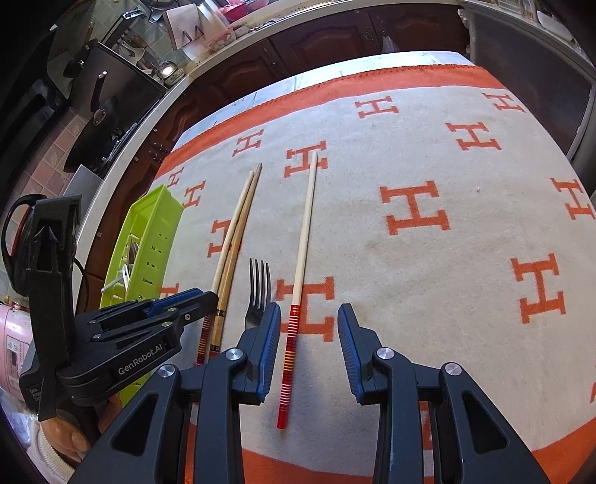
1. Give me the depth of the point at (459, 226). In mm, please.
135
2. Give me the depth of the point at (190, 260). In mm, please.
232
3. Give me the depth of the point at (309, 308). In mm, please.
157
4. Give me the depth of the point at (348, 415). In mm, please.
117
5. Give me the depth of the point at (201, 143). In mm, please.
361
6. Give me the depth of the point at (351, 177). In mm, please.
188
